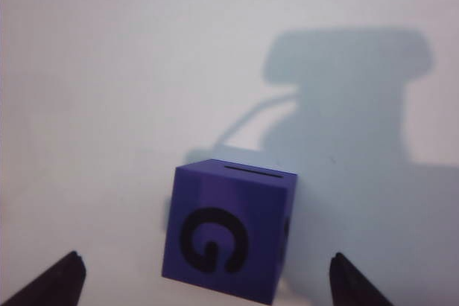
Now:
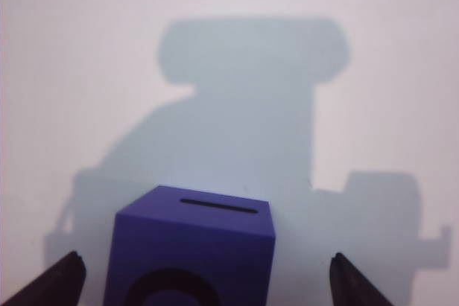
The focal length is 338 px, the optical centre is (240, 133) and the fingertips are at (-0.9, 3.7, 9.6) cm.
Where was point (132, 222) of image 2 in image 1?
[186, 174]
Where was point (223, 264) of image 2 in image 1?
[249, 207]
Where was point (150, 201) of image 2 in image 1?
[201, 164]
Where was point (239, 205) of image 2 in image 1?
[270, 173]
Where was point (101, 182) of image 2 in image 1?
[168, 155]
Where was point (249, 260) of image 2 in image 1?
[268, 206]
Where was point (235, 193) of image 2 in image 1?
[271, 167]
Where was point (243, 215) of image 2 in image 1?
[270, 178]
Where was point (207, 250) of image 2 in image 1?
[238, 196]
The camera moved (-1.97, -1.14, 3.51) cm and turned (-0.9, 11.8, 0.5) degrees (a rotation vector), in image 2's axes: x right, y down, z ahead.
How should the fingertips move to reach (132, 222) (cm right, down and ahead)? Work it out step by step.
Match in image 1: (186, 174)
Lens distortion: small
With the camera's turn undone = (186, 174) rotated by (0.9, -11.8, -0.5) degrees = (112, 172)
Shift in y = 172 − 222 = -50 px
Pixels from centre = 172 − 133 = 39 px
Depth = (focal length × move down − pixels from centre × move ahead) / shift = (338 × (-1.14) − 39 × 3.51) / (-50) = (-385.32 − 136.89) / (-50) = -522.21 / (-50) = 10.4 cm
Right of the camera = (x − centre x) × depth / focal length = (132 − 240) × 10.4 / 338 = -3.3 cm
Down from the camera = (y − centre y) × depth / focal length = (222 − 133) × 10.4 / 338 = 2.7 cm
From the fingertips = (right, down, depth) − fingertips = (-3.3, 2.7, 10.4) − (-0.9, 3.7, 9.6) = (-2.4, -1.0, 0.8) cm
Between the fingers? maybe
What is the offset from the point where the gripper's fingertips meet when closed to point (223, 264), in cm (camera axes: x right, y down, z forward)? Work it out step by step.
Match in image 1: (249, 207)
Lens distortion: small
With the camera's turn undone = (249, 207) rotated by (0.9, -11.8, -0.5) degrees = (179, 203)
Shift in y = 203 − 264 = -61 px
Pixels from centre = 203 − 133 = 70 px
Depth = (focal length × move down − pixels from centre × move ahead) / shift = (338 × (-1.14) − 70 × 3.51) / (-61) = (-385.32 − 245.7) / (-61) = -631.02 / (-61) = 10.3 cm
Right of the camera = (x − centre x) × depth / focal length = (223 − 240) × 10.3 / 338 = -0.5 cm
Down from the camera = (y − centre y) × depth / focal length = (264 − 133) × 10.3 / 338 = 4.0 cm
From the fingertips = (right, down, depth) − fingertips = (-0.5, 4.0, 10.3) − (-0.9, 3.7, 9.6) = (0.4, 0.3, 0.7) cm
Between the fingers? yes
